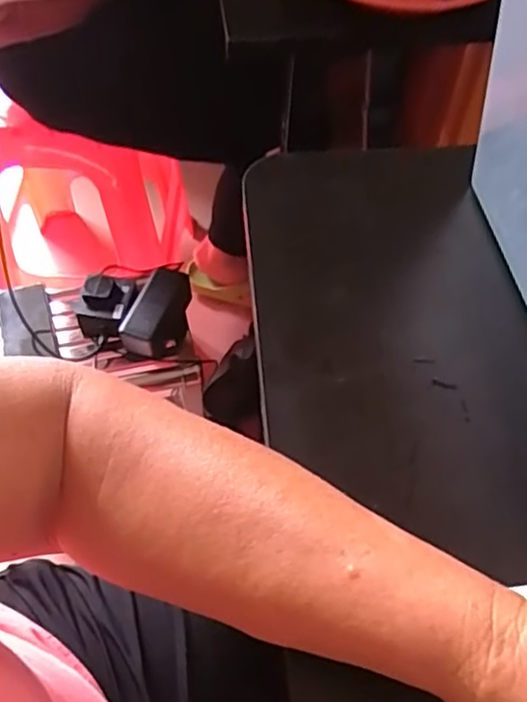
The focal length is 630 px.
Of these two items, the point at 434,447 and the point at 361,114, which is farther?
the point at 361,114

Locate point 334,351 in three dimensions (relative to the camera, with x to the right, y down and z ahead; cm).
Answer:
(4.0, 0.2, 36.6)

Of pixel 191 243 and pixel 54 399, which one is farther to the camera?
pixel 191 243

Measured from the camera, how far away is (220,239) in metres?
1.262

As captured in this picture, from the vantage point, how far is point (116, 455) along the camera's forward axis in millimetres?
265

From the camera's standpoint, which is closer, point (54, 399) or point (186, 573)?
point (186, 573)

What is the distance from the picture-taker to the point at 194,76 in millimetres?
1086

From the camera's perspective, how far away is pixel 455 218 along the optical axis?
45.4 centimetres

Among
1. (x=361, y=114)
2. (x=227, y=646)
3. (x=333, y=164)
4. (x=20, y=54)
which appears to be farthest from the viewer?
(x=20, y=54)

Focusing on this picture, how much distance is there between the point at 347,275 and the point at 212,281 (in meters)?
0.982

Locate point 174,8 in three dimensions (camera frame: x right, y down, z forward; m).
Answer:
(-0.123, -0.456, 0.930)

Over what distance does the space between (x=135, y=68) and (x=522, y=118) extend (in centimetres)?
80.3

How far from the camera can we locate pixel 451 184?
46.8 cm

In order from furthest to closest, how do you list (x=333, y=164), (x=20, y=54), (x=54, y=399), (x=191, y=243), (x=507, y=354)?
(x=191, y=243)
(x=20, y=54)
(x=333, y=164)
(x=507, y=354)
(x=54, y=399)

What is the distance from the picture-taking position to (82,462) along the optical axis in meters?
0.265

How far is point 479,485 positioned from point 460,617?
120mm

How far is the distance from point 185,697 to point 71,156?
0.848 meters

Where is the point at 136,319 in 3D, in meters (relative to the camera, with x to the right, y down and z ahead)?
(-0.176, -0.041, 0.878)

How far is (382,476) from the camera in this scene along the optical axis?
32.1cm

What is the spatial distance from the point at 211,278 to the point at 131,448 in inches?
43.85

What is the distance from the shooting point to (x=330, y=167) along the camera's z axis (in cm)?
47.1

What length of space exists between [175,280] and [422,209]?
0.512 meters

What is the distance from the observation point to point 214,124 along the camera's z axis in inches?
47.22
